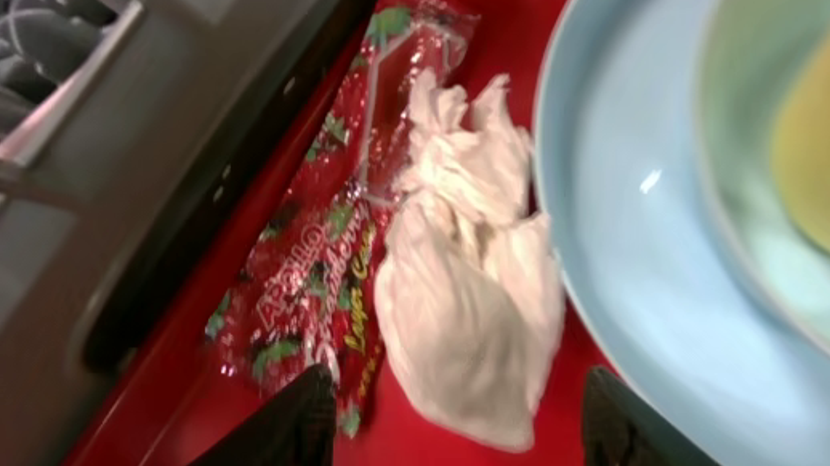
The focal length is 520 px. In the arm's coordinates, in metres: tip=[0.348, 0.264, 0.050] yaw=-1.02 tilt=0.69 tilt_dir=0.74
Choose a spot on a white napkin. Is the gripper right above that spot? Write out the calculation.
White napkin: at (470, 303)
Going straight down, the gripper lands at: (469, 379)
Offset right in the picture: about 0.001 m
Offset up in the picture: about 0.016 m
Picture right, in the arm's axes = (cos(yaw), sin(yaw)) = (cos(-1.02), sin(-1.02)) = (0.523, -0.852)
Picture up, in the arm's axes = (-sin(yaw), cos(yaw)) = (0.852, 0.523)
Move = offset right * picture right + offset up * picture up = 0.001 * (0.523, -0.852) + 0.016 * (0.852, 0.523) = (0.014, 0.008) m
Target = tip + move = (0.348, 0.264) + (0.014, 0.008) = (0.362, 0.272) m
Distance to move = sqrt(0.014^2 + 0.008^2) = 0.016 m
Lined up (within 0.02 m)? 0.016 < 0.02, so yes
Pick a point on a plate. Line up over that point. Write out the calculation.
Plate: at (798, 426)
Going straight down, the gripper lands at: (469, 379)
Offset right in the picture: about 0.077 m
Offset up in the picture: about -0.012 m
Picture right, in the arm's axes = (cos(yaw), sin(yaw)) = (cos(-1.02), sin(-1.02)) = (0.523, -0.852)
Picture up, in the arm's axes = (-sin(yaw), cos(yaw)) = (0.852, 0.523)
Move = offset right * picture right + offset up * picture up = 0.077 * (0.523, -0.852) + (-0.012) * (0.852, 0.523) = (0.030, -0.072) m
Target = tip + move = (0.348, 0.264) + (0.030, -0.072) = (0.378, 0.192) m
Distance to move = sqrt(0.030^2 + (-0.072)^2) = 0.078 m
Lined up before moving (within 0.02 m)? 0.078 >= 0.02, so no
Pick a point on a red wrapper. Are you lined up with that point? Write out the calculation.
Red wrapper: at (292, 321)
Going straight down, the gripper lands at: (469, 379)
Offset right in the picture: about -0.056 m
Offset up in the picture: about 0.013 m
Picture right, in the arm's axes = (cos(yaw), sin(yaw)) = (cos(-1.02), sin(-1.02)) = (0.523, -0.852)
Picture up, in the arm's axes = (-sin(yaw), cos(yaw)) = (0.852, 0.523)
Move = offset right * picture right + offset up * picture up = -0.056 * (0.523, -0.852) + 0.013 * (0.852, 0.523) = (-0.018, 0.055) m
Target = tip + move = (0.348, 0.264) + (-0.018, 0.055) = (0.330, 0.319) m
Distance to move = sqrt((-0.018)^2 + 0.055^2) = 0.058 m
Lined up (within 0.02 m)? 0.058 >= 0.02, so no
